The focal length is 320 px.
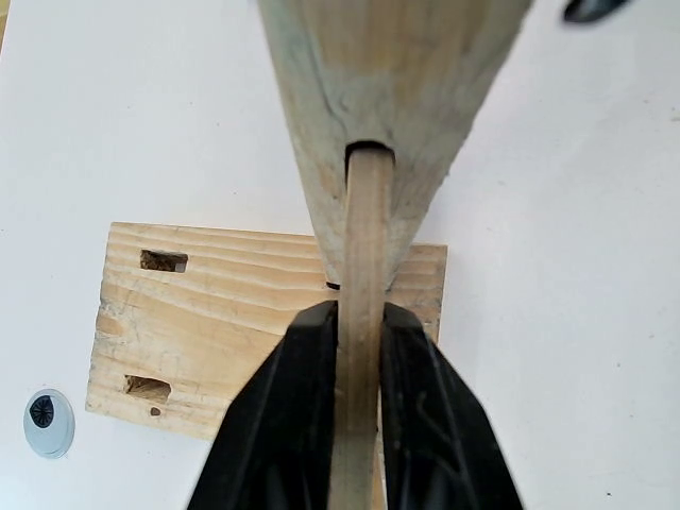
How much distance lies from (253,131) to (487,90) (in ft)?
0.62

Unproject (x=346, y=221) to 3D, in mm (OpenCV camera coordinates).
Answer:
(-1, -14, 78)

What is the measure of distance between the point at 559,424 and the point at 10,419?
0.38 m

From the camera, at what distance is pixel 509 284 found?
17.8 cm

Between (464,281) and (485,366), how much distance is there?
48 millimetres

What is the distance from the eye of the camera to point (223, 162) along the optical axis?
0.719 feet

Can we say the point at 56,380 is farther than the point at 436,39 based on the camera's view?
Yes

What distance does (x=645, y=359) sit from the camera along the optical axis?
0.16m

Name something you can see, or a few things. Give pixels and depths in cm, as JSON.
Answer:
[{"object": "held leg", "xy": [367, 244], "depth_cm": 7.7}, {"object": "thin crossbar", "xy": [361, 223], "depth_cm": 7.7}, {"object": "grey round cap", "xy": [48, 422], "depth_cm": 23.8}]

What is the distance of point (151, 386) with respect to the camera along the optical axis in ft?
0.55

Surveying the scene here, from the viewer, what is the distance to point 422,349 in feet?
0.23

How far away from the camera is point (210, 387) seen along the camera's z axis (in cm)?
15.7

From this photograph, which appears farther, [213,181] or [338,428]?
[213,181]

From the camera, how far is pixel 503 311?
0.582 ft

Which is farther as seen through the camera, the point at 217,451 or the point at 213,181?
the point at 213,181

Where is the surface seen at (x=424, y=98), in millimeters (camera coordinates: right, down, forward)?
(14, -35, 62)

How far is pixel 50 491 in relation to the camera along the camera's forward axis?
0.23 m

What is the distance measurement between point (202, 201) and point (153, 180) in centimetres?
4.4
